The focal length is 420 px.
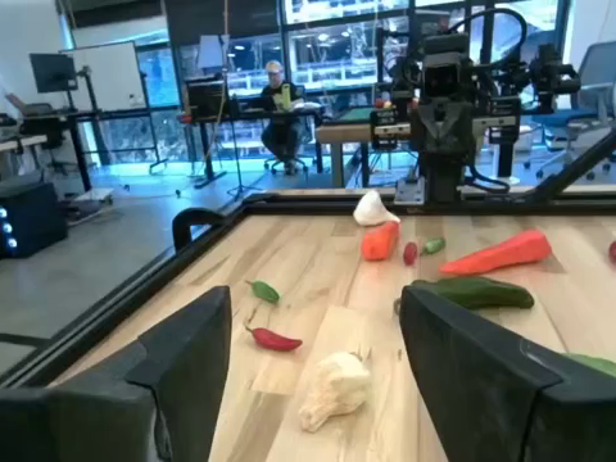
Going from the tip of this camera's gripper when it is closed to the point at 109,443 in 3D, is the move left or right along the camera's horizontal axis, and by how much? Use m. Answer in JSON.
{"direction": "left", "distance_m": 0.025}

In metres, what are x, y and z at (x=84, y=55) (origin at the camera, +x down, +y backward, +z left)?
(-2.147, -4.887, 2.743)

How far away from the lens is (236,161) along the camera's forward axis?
4.671 metres

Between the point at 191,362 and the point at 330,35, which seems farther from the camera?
the point at 330,35

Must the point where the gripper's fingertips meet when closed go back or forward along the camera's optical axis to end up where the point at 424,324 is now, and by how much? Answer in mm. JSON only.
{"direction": "back", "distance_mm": 17}

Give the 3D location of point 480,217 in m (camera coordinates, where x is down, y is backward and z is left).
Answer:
(-0.022, -0.707, -0.283)

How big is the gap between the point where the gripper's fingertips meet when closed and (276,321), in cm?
34.9

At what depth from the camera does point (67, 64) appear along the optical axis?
11.349 ft

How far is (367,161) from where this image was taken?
114.97 inches

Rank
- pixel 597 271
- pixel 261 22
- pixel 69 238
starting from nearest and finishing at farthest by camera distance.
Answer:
pixel 597 271, pixel 69 238, pixel 261 22

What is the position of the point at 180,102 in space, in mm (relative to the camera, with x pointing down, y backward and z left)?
(-1556, -4923, 1545)

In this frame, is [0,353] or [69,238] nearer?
[0,353]

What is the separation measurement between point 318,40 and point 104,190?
273.9 centimetres

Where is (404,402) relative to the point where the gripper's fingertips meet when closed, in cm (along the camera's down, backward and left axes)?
(11.3, -21.8, -7.3)

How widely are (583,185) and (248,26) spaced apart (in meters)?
4.209

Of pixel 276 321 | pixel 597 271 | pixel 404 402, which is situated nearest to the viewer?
pixel 404 402

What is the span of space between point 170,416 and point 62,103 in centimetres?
467.5

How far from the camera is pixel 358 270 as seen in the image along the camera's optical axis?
551 mm

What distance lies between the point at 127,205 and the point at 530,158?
149.18 inches

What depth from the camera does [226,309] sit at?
96mm

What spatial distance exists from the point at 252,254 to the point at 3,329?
2126mm

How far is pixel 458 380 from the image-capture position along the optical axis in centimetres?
7.9

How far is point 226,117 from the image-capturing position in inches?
165.59

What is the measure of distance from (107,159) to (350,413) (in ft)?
18.827

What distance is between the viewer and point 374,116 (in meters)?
0.584

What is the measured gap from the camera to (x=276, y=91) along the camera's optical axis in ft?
13.295

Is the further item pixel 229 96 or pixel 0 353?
pixel 229 96
